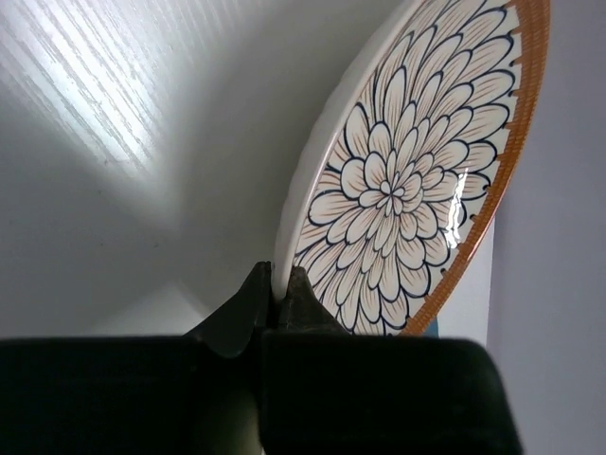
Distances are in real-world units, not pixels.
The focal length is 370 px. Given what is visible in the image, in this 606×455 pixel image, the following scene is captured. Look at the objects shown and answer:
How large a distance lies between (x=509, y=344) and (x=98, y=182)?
52.6 centimetres

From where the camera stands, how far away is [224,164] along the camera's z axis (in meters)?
0.14

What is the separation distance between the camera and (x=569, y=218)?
0.983 ft

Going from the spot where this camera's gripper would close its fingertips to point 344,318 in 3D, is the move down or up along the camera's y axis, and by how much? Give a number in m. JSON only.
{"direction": "down", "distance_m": 0.029}

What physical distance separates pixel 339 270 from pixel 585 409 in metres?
0.48

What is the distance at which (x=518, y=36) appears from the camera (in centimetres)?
17.3

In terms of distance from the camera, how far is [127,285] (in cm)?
13.6

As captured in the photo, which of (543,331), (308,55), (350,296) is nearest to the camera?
(308,55)

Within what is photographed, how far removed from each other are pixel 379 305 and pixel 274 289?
118 millimetres

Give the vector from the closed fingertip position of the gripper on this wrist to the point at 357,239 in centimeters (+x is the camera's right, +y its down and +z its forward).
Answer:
(3.5, -1.3, 3.3)

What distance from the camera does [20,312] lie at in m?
0.12

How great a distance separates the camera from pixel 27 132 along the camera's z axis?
101 mm

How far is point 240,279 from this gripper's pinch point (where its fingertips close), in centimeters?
2.6

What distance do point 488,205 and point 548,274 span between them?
0.19 m

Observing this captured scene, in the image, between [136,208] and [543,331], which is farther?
[543,331]

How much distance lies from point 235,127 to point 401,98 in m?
0.07

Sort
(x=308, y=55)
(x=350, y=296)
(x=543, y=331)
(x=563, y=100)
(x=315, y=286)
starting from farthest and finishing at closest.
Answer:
(x=543, y=331)
(x=563, y=100)
(x=350, y=296)
(x=315, y=286)
(x=308, y=55)

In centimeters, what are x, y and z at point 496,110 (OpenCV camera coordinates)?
(10.9, -6.5, 20.0)

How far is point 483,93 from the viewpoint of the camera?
0.624 feet

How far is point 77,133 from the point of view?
0.356 feet

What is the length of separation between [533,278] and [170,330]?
0.36 m

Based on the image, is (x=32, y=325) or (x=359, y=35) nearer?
(x=32, y=325)

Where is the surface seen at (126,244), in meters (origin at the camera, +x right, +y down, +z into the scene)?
(-0.059, 0.005, 0.130)

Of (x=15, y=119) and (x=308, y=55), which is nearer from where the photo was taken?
(x=15, y=119)

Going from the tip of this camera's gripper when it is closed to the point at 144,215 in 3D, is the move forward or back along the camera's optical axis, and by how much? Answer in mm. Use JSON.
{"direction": "back", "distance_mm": 19}

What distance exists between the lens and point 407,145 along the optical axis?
0.587ft

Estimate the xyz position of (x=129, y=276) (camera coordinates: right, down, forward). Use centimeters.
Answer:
(-6.1, 1.6, 13.5)
